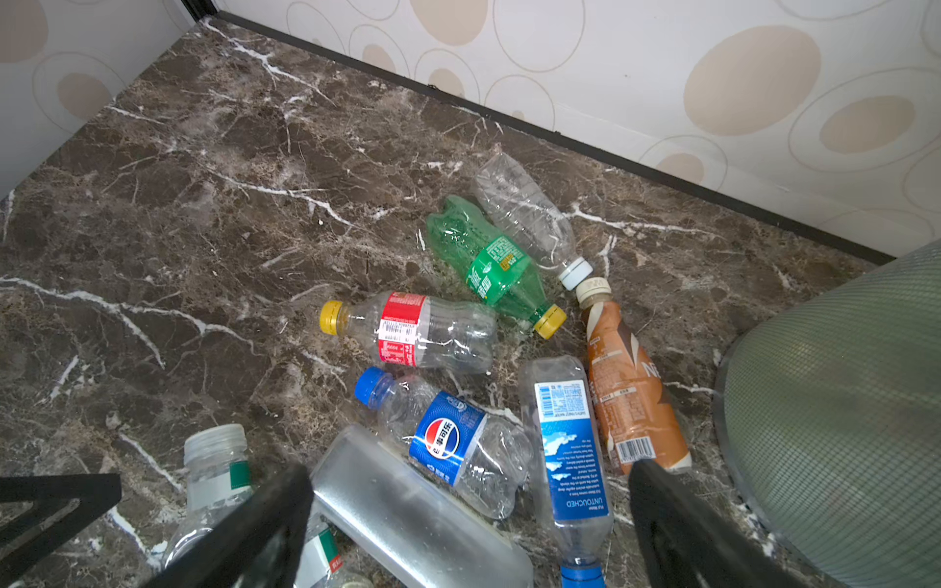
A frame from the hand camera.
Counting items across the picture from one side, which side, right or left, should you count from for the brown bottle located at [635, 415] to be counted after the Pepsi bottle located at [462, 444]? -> left
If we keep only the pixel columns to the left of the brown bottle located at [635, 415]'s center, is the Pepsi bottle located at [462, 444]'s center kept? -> yes
